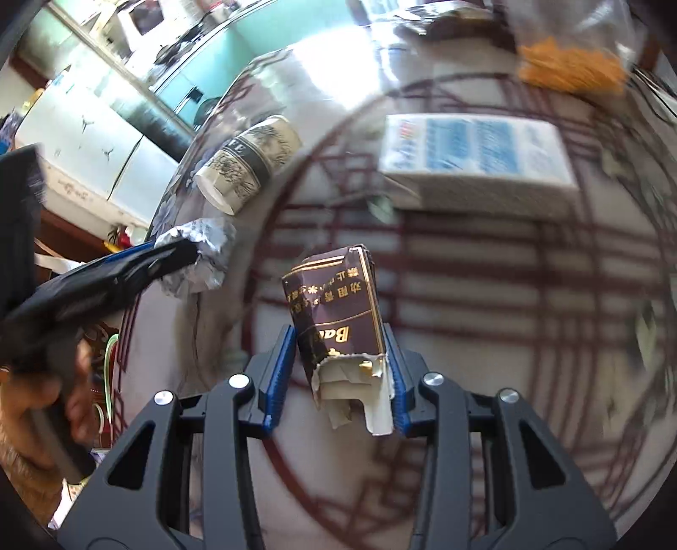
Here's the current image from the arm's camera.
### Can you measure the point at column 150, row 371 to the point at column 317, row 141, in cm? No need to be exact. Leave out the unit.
29

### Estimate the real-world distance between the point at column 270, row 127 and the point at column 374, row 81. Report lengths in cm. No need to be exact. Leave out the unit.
13

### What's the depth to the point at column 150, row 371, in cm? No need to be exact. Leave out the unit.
21

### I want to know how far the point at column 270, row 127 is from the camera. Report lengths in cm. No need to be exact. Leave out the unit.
19

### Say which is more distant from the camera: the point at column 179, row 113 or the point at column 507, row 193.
point at column 179, row 113

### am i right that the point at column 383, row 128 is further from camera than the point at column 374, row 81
no

